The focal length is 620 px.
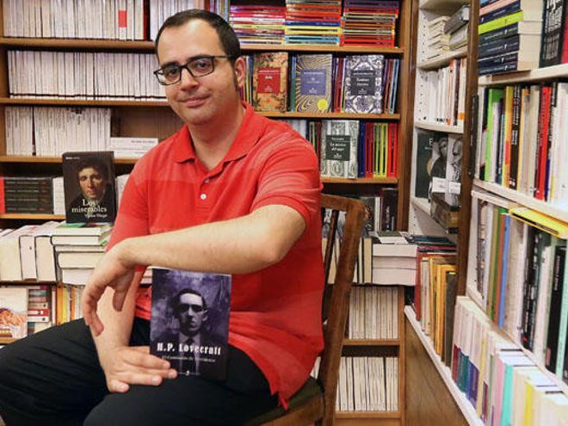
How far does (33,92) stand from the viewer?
9.13 feet

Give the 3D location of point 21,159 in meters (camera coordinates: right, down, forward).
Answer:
(-1.14, -0.23, 2.73)

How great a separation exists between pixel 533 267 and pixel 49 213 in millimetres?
2123

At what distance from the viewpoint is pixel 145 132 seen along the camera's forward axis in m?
2.99

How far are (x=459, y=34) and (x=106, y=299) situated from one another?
1466mm

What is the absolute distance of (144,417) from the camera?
3.95ft

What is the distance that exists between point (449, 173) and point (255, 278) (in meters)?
1.07

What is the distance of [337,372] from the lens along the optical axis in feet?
5.03

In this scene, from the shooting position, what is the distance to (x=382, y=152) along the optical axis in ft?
9.14

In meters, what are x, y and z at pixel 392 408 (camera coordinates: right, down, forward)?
(0.48, 0.87, 2.75)

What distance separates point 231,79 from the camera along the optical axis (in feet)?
5.08

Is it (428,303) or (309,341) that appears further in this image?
(428,303)

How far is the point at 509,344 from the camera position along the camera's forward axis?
4.91 ft

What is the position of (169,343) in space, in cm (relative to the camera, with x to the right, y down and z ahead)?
(-23, 26, 126)

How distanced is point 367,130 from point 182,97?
4.59 ft

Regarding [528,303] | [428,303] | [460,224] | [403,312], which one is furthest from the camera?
[403,312]

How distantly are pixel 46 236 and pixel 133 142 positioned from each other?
0.56 m

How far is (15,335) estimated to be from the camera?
2.69 m

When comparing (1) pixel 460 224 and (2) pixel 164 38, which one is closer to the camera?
(2) pixel 164 38

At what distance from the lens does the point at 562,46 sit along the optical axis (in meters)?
1.31

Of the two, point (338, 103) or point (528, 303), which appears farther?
point (338, 103)

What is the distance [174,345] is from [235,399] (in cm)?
18

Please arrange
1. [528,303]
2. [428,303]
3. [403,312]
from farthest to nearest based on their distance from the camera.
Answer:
[403,312]
[428,303]
[528,303]
